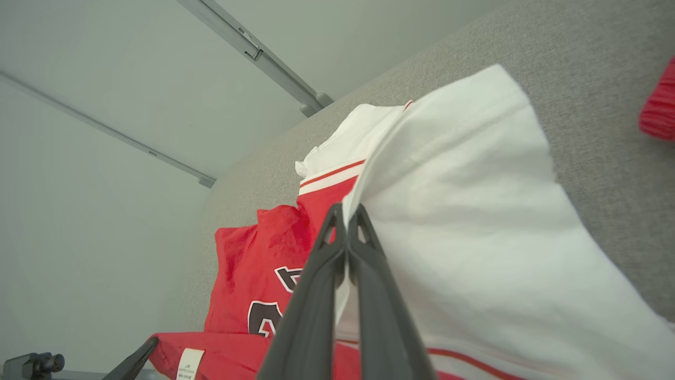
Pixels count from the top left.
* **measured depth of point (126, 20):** 63.4 cm
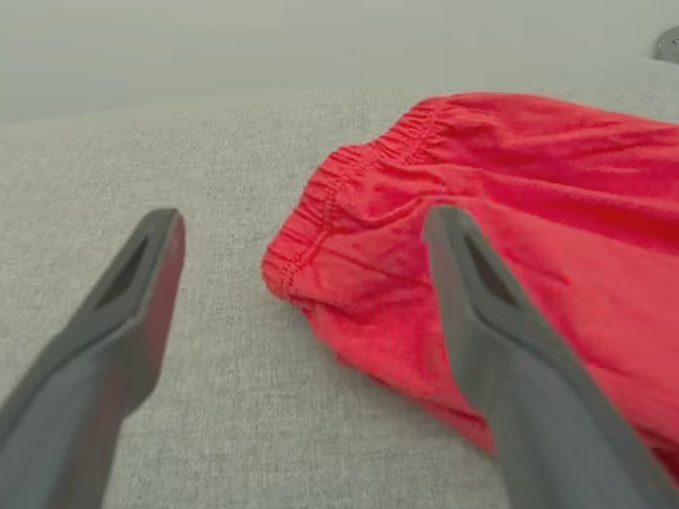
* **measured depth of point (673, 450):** 15.6 cm
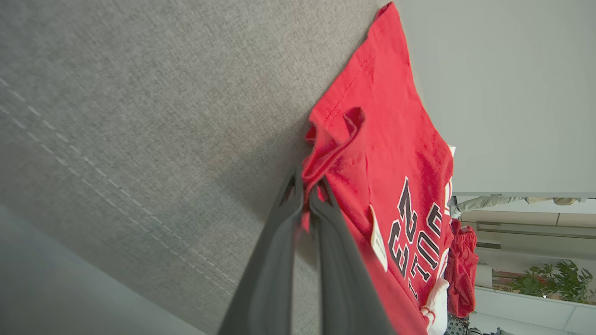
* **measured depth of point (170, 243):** 11.6 cm
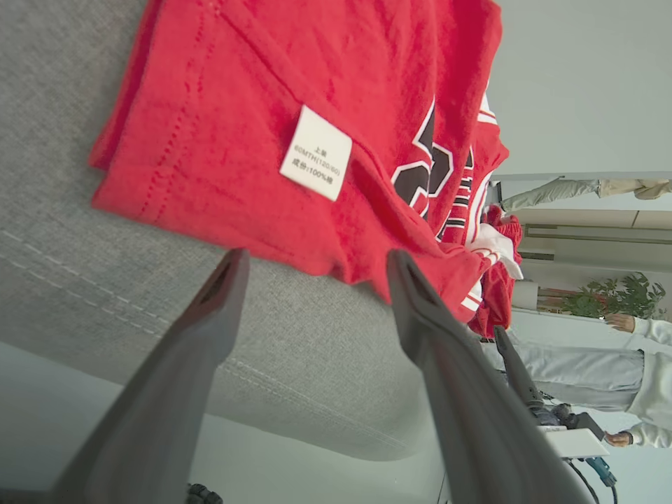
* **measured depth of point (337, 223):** 16.2 cm
